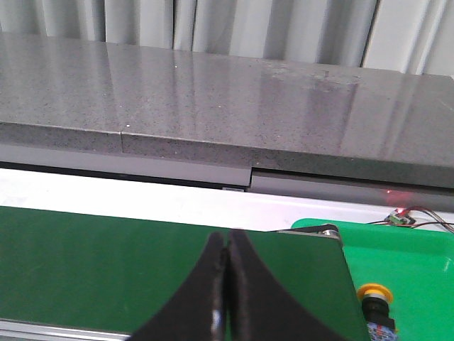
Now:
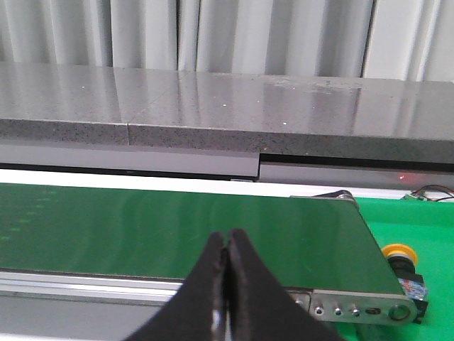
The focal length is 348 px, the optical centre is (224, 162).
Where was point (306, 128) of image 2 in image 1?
[299, 143]
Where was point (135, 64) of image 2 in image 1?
[129, 37]
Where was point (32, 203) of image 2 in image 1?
[27, 234]
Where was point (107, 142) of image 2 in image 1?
[100, 148]
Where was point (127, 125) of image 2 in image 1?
[120, 134]
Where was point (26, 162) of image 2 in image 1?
[18, 161]
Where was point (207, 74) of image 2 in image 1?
[204, 56]
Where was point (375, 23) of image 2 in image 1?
[380, 12]
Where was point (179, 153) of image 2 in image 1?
[172, 161]
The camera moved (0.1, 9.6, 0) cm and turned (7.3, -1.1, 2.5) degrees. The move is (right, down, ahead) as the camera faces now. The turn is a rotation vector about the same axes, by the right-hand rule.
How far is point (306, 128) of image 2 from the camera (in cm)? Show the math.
In image 1: (299, 143)
Lens distortion: small
Without the rotation = (299, 143) rotated by (-7.3, 1.1, -2.5) degrees = (306, 184)
Disparity in y = 184 - 128 = 56 px
Pixels from centre = 184 - 162 = 22 px
Depth = (focal length * move down - pixels from centre * move ahead) / disparity = (348 * 9.6 - 22 * 0) / 56 = (3340.8 - 0) / 56 = 3340.8 / 56 = 59.7 cm
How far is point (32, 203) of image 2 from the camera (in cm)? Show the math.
In image 1: (27, 234)
Lens distortion: small
Without the rotation = (27, 234) rotated by (-7.3, 1.1, -2.5) degrees = (33, 289)
Disparity in y = 289 - 203 = 86 px
Pixels from centre = 289 - 162 = 127 px
Depth = (focal length * move down - pixels from centre * move ahead) / disparity = (348 * 9.6 - 127 * 0) / 86 = (3340.8 - 0) / 86 = 3340.8 / 86 = 38.8 cm
